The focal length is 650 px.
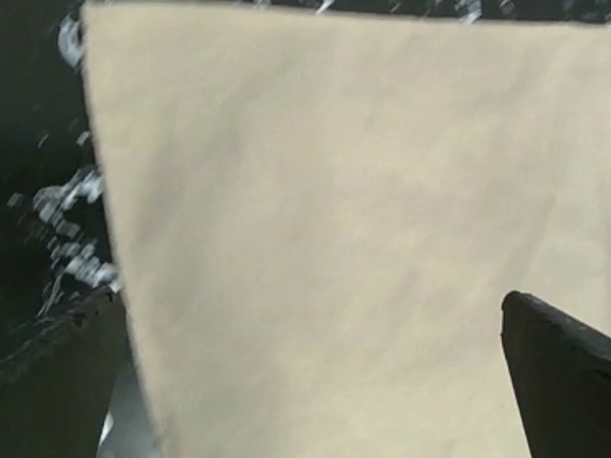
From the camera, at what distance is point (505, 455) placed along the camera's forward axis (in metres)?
0.470

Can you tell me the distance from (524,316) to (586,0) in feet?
1.797

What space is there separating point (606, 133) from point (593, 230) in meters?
0.094

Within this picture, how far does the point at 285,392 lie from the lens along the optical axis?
1.336 feet

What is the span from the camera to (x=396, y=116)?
1.555 ft

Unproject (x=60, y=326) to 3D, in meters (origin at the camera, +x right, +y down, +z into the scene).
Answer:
(-0.043, 0.017, 0.115)

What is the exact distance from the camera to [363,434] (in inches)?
16.75

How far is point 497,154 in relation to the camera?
1.669 feet

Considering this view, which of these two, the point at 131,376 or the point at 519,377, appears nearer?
the point at 519,377

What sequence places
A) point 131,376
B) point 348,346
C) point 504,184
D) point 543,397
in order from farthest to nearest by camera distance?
point 504,184 → point 348,346 → point 131,376 → point 543,397

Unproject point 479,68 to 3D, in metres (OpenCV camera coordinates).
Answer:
(0.141, -0.130, 0.515)

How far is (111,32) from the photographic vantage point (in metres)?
0.395

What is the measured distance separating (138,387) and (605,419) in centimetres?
31.6

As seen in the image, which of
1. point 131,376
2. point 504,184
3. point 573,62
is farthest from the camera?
point 573,62

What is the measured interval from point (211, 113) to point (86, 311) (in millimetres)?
302

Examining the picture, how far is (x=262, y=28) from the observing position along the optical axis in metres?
0.439

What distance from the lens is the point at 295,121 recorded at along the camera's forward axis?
43.8cm

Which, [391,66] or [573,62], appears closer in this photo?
[391,66]

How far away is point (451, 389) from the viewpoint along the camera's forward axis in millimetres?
458

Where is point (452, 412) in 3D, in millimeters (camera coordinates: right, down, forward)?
(105, 131, 456)

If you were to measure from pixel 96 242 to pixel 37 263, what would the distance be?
0.034m

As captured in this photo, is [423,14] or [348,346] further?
[423,14]

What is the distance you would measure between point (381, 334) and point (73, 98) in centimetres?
24.8
